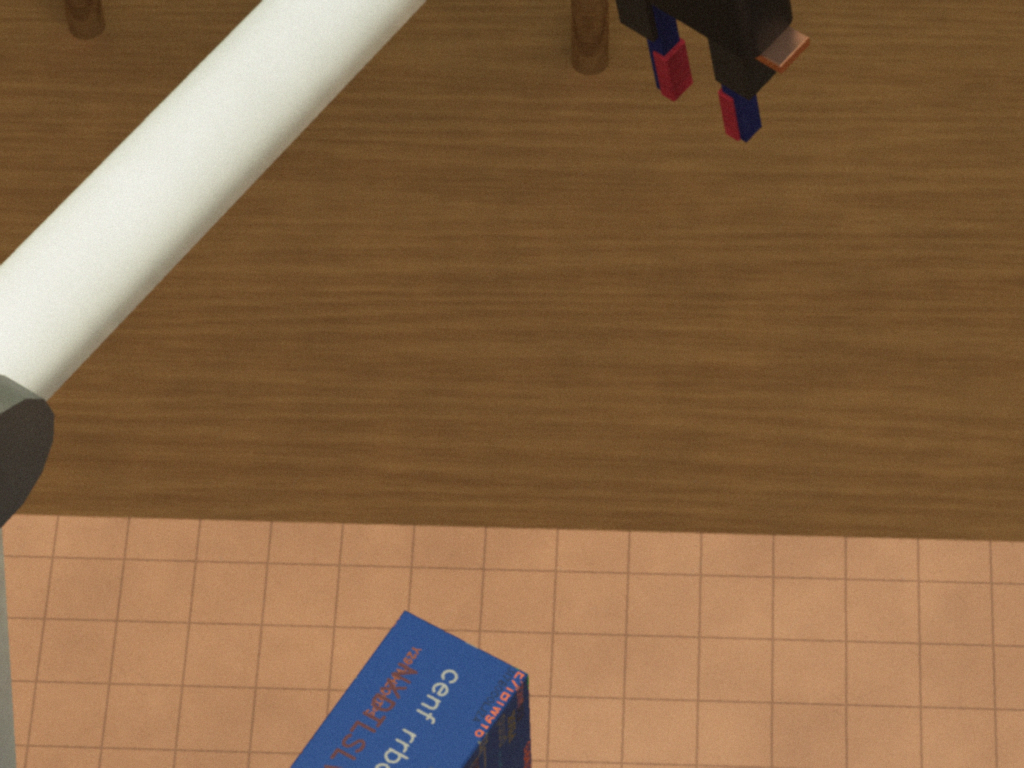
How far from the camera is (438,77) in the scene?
2914mm

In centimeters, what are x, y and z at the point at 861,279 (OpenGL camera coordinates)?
(24.9, 7.5, -280.0)

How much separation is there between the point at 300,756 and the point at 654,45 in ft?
1.466

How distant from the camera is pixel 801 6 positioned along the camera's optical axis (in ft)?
9.666

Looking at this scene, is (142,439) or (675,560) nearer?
(675,560)

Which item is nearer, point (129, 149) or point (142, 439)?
point (129, 149)

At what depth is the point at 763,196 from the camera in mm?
2844

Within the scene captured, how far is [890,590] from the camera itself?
172.3 cm

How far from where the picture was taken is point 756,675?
170.0 cm

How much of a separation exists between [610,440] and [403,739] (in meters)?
1.287

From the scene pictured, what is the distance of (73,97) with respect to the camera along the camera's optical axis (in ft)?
9.547

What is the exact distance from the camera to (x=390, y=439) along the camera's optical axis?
8.953 ft

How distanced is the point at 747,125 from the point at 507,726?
39.0 cm

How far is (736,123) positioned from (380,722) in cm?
41.4

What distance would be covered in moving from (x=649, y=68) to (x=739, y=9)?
1.272 metres

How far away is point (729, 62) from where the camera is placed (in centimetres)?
170.3

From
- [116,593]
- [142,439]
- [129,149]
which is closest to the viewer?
[129,149]

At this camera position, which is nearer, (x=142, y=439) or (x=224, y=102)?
(x=224, y=102)

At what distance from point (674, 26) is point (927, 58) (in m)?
1.194

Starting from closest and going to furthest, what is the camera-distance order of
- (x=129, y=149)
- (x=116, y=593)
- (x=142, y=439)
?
(x=129, y=149) < (x=116, y=593) < (x=142, y=439)

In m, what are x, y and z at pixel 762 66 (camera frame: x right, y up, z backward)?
(0.109, 0.138, -1.710)

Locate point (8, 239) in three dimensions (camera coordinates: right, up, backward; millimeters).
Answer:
(-364, 104, -2836)

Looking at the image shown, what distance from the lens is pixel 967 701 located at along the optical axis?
5.546 feet
